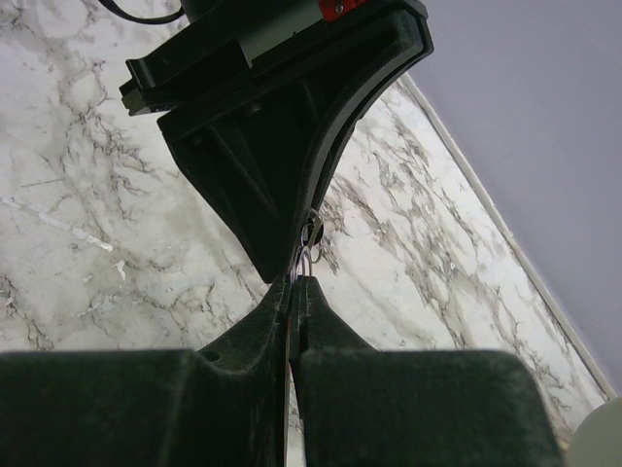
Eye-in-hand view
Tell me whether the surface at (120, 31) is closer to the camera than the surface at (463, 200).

yes

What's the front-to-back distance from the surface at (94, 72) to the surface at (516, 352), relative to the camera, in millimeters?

about 88 mm

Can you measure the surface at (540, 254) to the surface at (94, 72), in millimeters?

about 655 mm

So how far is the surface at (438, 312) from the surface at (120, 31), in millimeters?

about 499 mm

